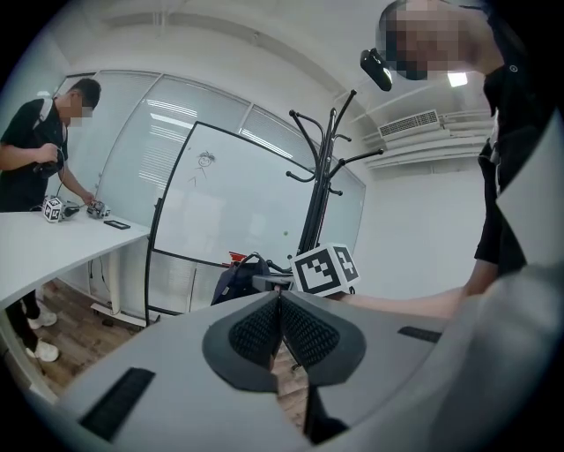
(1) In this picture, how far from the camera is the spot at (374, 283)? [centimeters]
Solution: 173.1 cm
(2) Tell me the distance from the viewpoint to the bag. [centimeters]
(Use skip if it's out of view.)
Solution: 28.0 cm
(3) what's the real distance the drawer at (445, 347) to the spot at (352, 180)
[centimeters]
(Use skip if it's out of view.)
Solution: skip
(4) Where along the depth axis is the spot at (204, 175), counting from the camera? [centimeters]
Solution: 73.3 cm
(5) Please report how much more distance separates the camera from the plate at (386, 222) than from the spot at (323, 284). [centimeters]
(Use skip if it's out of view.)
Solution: skip
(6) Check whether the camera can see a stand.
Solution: yes
